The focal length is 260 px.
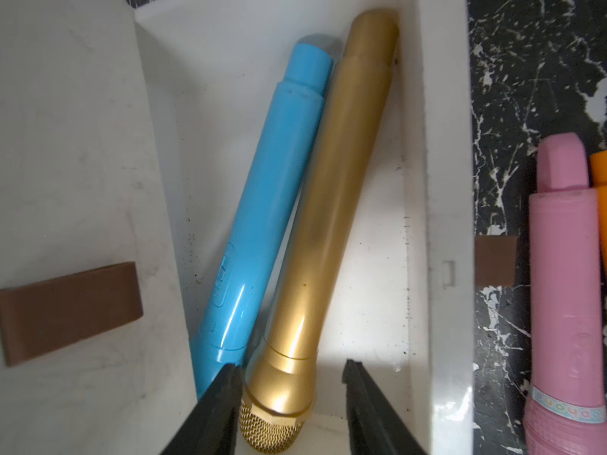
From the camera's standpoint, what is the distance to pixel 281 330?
0.471ft

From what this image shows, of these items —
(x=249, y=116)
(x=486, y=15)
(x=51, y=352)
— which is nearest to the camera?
(x=51, y=352)

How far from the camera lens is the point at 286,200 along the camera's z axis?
0.497 ft

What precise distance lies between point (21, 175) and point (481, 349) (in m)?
0.302

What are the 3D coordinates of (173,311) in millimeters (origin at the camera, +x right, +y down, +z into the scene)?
(-63, 38, 120)

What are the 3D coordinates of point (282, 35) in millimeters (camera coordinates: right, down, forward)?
(-12, -101, 144)

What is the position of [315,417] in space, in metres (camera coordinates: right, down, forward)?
(0.008, 0.123, 0.175)

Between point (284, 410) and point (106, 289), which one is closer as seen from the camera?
point (106, 289)

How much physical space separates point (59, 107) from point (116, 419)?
0.106 metres

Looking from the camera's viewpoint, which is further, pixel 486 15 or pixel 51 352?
pixel 486 15

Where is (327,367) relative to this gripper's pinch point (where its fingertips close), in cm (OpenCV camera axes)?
(2.0, 3.9, 8.1)

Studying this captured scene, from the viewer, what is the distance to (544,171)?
184 mm

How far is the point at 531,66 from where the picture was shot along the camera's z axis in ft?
0.639

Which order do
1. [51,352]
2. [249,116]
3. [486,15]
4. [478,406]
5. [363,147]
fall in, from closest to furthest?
[51,352]
[363,147]
[249,116]
[486,15]
[478,406]

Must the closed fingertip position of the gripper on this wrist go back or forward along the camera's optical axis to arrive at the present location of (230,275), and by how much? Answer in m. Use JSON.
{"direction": "forward", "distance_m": 0.060}

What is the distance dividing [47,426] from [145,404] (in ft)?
0.112

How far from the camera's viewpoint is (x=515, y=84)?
0.651ft

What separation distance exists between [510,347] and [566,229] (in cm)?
10.1

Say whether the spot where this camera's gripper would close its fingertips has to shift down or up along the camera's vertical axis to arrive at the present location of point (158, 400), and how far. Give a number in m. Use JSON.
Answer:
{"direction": "down", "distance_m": 0.019}

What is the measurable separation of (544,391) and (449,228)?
19.1 cm

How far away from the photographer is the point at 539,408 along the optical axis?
19.0 cm

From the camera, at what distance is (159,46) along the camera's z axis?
13.9 cm

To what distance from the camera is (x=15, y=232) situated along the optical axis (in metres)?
0.070

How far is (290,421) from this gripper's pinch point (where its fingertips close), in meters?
0.070

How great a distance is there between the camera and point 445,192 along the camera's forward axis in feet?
0.292

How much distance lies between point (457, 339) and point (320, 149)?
101 mm
